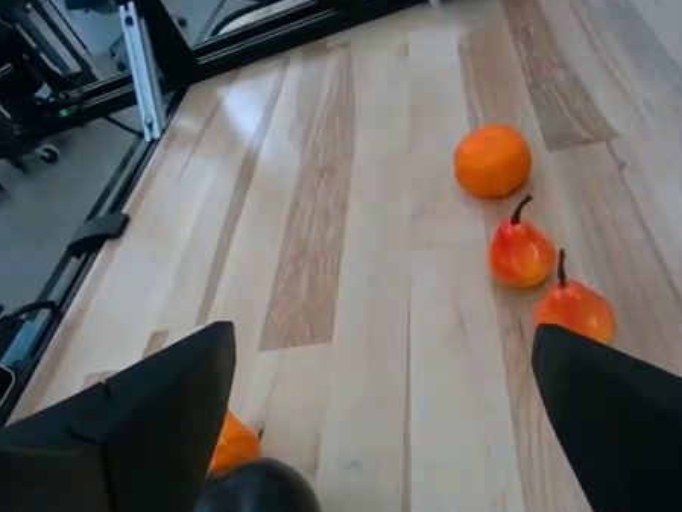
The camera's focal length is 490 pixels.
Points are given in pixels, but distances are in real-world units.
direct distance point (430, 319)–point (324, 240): 10.1 cm
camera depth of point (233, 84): 55.9 cm
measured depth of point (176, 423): 7.8 cm
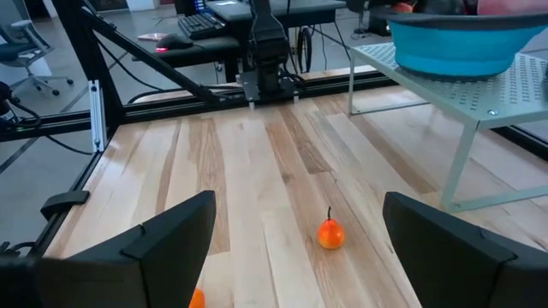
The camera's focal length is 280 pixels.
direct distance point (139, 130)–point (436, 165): 57.8 cm
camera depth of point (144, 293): 6.0 cm
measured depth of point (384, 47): 53.0 cm
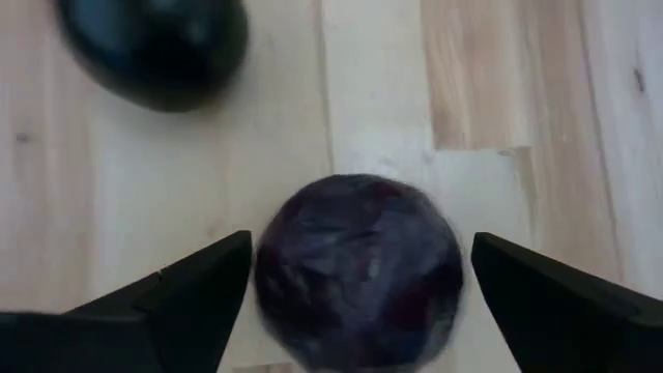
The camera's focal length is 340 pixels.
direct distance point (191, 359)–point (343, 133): 9.7 cm
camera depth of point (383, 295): 7.9 cm
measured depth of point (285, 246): 9.0 cm
